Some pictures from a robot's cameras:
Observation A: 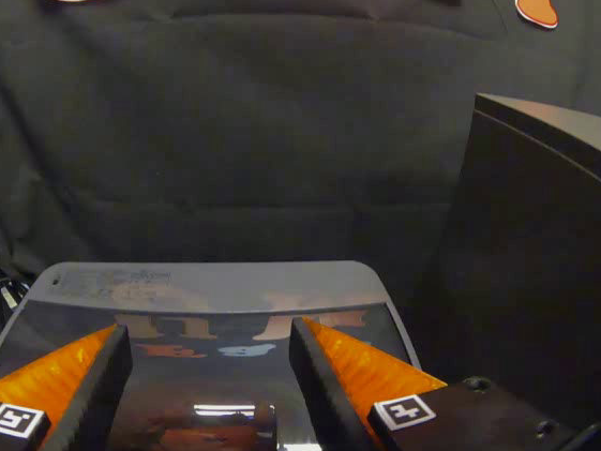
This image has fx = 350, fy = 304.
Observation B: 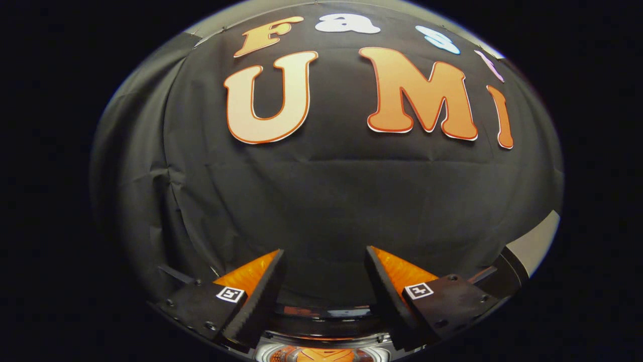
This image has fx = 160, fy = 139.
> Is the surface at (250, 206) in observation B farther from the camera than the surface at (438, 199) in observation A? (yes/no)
No.
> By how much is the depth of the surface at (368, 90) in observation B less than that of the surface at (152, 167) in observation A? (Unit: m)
0.269
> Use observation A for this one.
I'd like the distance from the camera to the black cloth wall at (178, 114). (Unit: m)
0.549
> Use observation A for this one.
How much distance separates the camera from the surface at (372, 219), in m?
0.737
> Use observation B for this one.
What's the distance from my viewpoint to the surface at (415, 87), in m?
0.314
